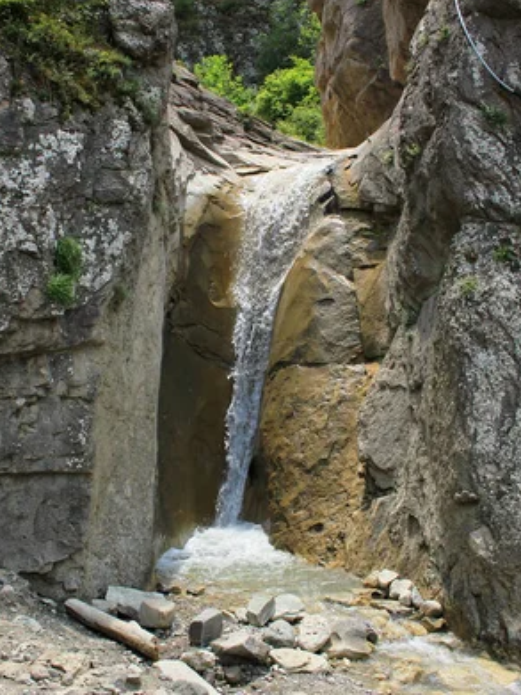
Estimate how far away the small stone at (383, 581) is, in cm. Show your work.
Edge pixels: (364, 579), (397, 579)
Physical size ≈ 36.1 cm
Size in pixels = 397 - 364 = 33 px
Focal length ≈ 940 px
Distance = focal length × physical size / size in pixels = 940 × 36.1 / 33 = 1028.3 cm
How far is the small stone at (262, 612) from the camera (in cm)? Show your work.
Edge pixels: (260, 594), (260, 626)
Physical size ≈ 30.7 cm
Size in pixels = 626 - 594 = 32 px
Distance = focal length × physical size / size in pixels = 940 × 30.7 / 32 = 901.8 cm
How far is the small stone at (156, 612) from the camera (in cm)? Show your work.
Edge pixels: (137, 614), (174, 614)
Physical size ≈ 33.6 cm
Size in pixels = 174 - 137 = 37 px
Distance = focal length × physical size / size in pixels = 940 × 33.6 / 37 = 853.6 cm
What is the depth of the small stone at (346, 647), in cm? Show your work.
Edge pixels: (327, 647), (373, 651)
Physical size ≈ 41.1 cm
Size in pixels = √((373 - 327)² + (651 - 647)²) = 46 px
Distance = focal length × physical size / size in pixels = 940 × 41.1 / 46 = 839.9 cm
